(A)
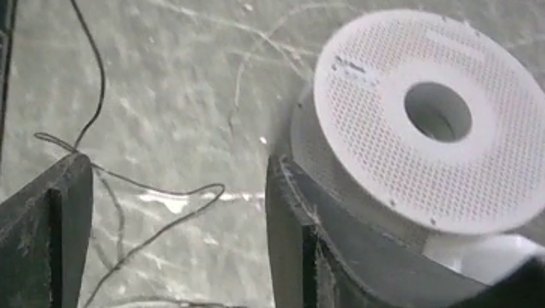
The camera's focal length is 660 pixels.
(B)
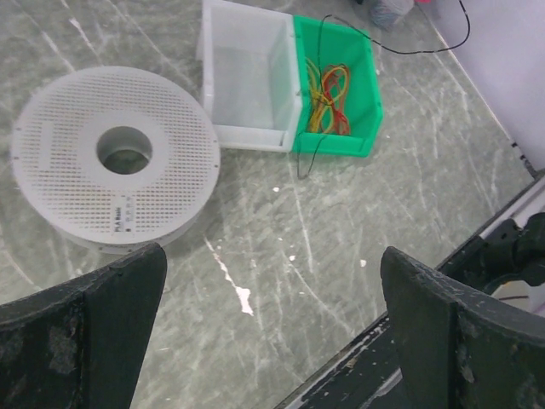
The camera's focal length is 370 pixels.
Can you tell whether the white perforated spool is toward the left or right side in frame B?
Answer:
Left
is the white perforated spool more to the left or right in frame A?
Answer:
Right
